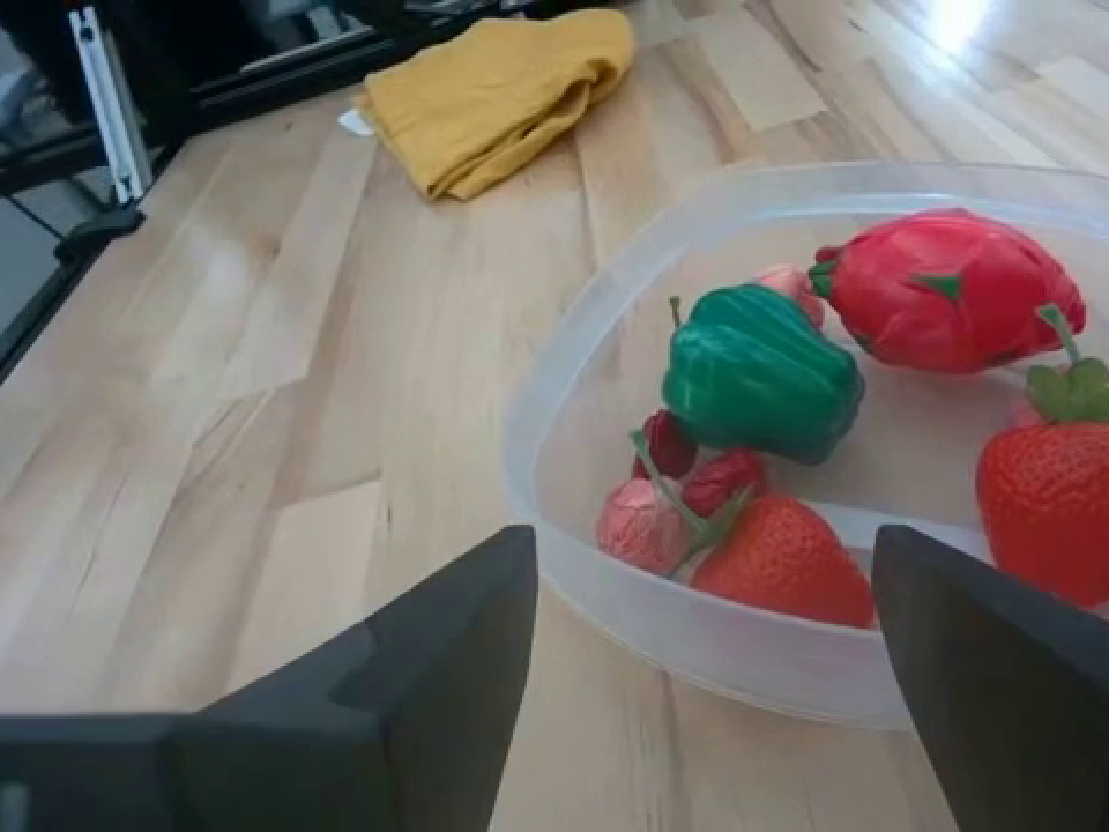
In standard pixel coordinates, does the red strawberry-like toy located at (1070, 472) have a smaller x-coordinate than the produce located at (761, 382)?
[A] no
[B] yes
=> A
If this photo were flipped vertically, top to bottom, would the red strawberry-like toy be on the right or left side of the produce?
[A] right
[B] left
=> A
